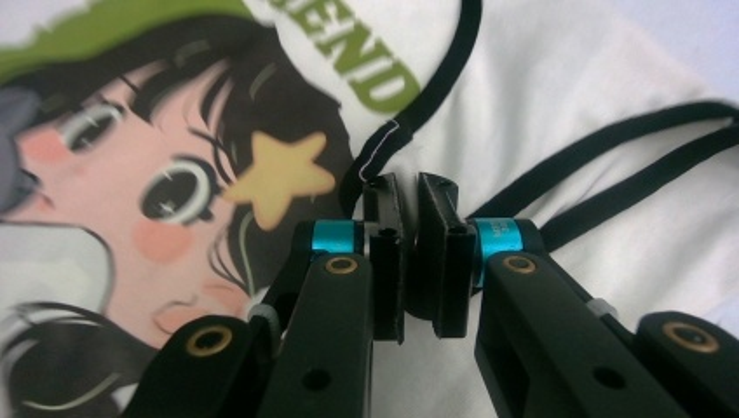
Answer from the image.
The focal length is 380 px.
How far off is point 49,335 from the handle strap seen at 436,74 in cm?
approximately 15.4 cm

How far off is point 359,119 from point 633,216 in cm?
approximately 9.7 cm

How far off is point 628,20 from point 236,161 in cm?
approximately 17.5 cm

